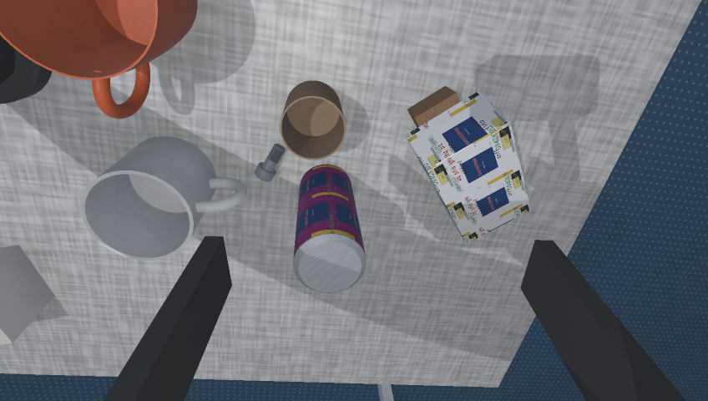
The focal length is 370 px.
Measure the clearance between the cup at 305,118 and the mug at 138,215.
6.1 cm
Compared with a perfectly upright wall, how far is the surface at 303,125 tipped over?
90°
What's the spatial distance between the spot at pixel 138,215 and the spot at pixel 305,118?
18.1 cm
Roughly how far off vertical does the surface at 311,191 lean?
0°
